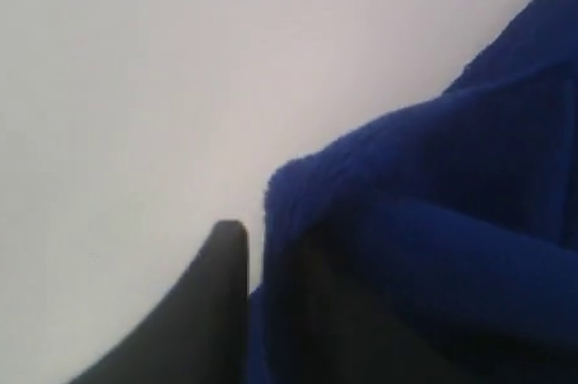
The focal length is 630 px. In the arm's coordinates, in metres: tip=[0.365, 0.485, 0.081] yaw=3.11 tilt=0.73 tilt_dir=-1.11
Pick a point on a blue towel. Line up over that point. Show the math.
Blue towel: at (526, 209)
Where the gripper would land: (353, 274)
Offset right in the picture ≈ 0.047 m
Offset up in the picture ≈ 0.018 m
Picture right, in the arm's axes = (cos(yaw), sin(yaw)) = (cos(3.11), sin(3.11)) = (-1.000, 0.032)
Picture up, in the arm's axes = (-sin(yaw), cos(yaw)) = (-0.032, -1.000)
Move = offset right * picture right + offset up * picture up = 0.047 * (-1.000, 0.032) + 0.018 * (-0.032, -1.000) = (-0.048, -0.016) m
Goal = tip + move = (0.365, 0.485) + (-0.048, -0.016) = (0.317, 0.469) m
Length of the move = sqrt((-0.048)^2 + (-0.016)^2) = 0.051 m
Lined up already (within 0.02 m)? 0.051 >= 0.02, so no
